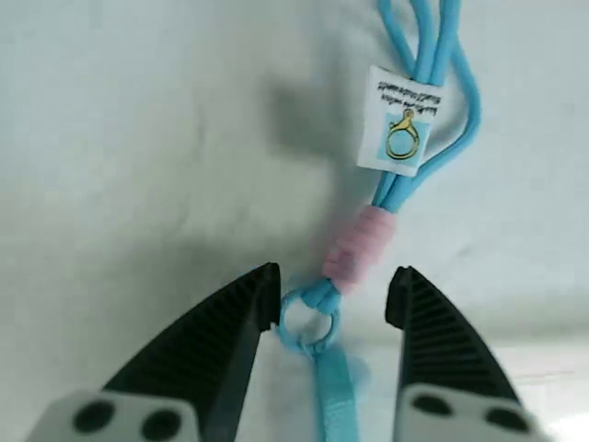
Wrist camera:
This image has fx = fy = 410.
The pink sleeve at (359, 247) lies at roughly 0.16 metres from the camera.
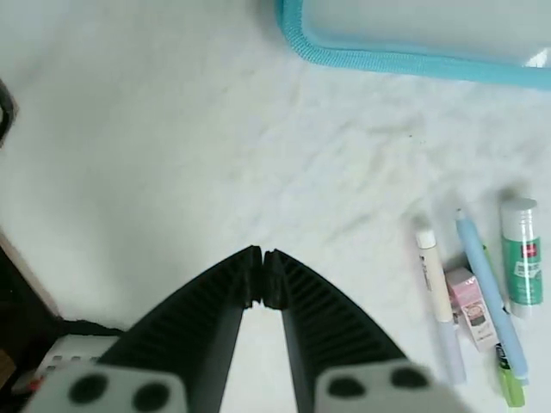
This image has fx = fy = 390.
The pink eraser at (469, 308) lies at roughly 0.26 metres from the camera.
